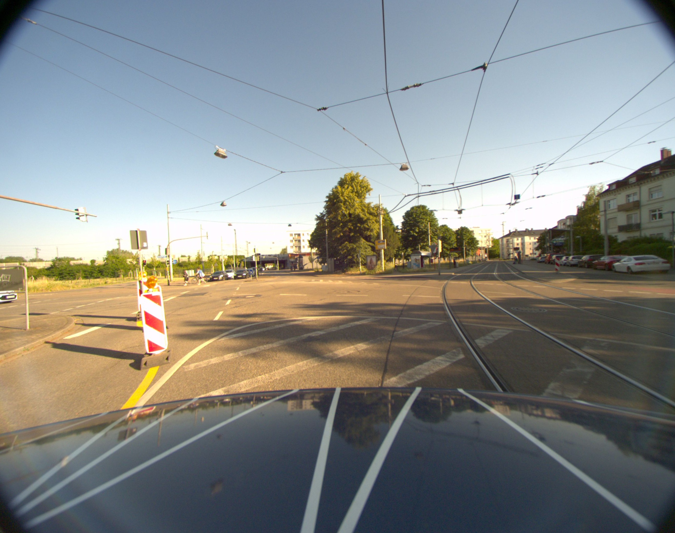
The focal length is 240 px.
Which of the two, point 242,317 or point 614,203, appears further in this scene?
point 614,203

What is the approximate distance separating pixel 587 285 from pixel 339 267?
29.1 m

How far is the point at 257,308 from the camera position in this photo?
9439 millimetres

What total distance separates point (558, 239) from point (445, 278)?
66003mm

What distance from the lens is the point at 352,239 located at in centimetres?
3828

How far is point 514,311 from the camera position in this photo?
282 inches

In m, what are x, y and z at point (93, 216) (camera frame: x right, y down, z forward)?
(-16.45, -3.51, 15.92)

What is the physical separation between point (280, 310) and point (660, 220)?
59234mm

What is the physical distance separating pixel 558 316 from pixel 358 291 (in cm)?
840

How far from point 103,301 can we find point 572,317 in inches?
855

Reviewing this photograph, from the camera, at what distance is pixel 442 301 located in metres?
9.45

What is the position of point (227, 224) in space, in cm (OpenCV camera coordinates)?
(-1617, -644, 3454)

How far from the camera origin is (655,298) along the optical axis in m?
8.28

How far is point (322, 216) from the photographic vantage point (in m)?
39.8

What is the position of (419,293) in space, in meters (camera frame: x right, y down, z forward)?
(4.03, 1.19, 11.76)

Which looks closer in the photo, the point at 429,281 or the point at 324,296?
the point at 324,296

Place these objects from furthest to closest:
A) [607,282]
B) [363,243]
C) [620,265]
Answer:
[363,243] > [620,265] > [607,282]

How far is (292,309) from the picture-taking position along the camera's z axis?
8856 mm

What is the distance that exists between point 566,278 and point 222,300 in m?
21.5

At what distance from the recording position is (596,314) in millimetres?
6424

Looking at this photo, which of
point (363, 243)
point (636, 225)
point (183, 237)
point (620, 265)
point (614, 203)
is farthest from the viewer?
point (614, 203)

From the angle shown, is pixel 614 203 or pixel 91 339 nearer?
pixel 91 339

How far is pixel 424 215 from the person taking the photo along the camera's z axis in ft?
160
